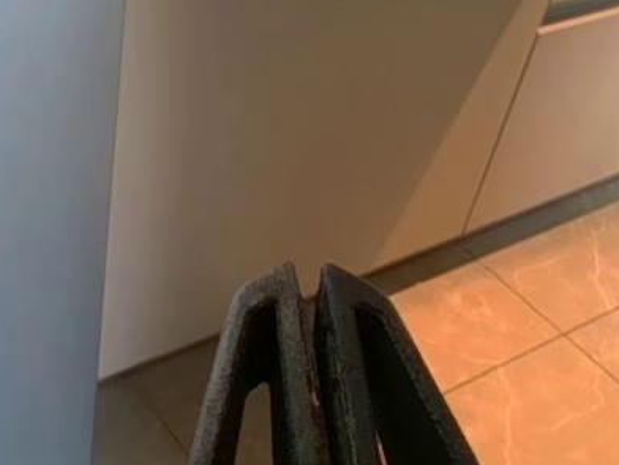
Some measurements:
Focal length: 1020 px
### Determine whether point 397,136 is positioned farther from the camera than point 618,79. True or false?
False.

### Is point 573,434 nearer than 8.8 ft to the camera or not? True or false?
True.

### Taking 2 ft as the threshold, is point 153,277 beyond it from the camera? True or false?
True.

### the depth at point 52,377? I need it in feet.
3.0

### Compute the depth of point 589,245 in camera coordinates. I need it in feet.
5.2

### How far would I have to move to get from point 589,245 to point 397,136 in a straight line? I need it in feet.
1.8

